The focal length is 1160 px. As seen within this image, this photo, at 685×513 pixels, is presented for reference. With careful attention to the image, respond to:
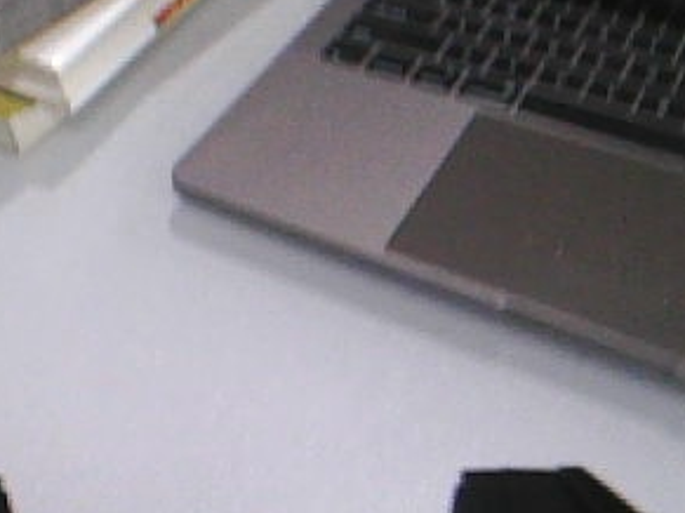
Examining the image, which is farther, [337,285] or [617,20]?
[617,20]

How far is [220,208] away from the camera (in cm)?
40.5

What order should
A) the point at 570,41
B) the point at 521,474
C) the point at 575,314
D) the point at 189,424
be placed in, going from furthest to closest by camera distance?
the point at 570,41 > the point at 575,314 > the point at 189,424 > the point at 521,474

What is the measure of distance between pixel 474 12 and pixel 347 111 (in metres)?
0.09

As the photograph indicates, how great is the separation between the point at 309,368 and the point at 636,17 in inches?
8.84

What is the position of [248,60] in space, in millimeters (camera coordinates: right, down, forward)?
(-39, -81, 478)

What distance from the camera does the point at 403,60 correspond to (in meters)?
0.46

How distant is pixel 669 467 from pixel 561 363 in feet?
0.14

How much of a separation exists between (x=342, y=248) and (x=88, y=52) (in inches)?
4.88

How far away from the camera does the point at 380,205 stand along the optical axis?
401 millimetres

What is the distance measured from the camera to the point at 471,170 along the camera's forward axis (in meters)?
0.42

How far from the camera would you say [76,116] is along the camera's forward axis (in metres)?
0.45

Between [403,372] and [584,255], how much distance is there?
7.5cm

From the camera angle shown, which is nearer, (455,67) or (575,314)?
(575,314)

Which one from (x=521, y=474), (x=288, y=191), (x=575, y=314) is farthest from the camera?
(x=288, y=191)

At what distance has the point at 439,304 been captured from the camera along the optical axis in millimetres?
382

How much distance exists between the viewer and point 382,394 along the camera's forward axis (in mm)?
354

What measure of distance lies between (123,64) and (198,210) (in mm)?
75

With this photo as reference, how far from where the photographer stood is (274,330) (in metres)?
0.37

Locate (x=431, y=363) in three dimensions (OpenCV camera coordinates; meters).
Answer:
(0.027, 0.033, 0.363)

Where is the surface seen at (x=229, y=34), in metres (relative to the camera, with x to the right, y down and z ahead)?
(-0.048, -0.095, 0.490)

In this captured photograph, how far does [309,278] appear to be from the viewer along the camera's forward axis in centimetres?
38.7

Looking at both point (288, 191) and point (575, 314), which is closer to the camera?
point (575, 314)
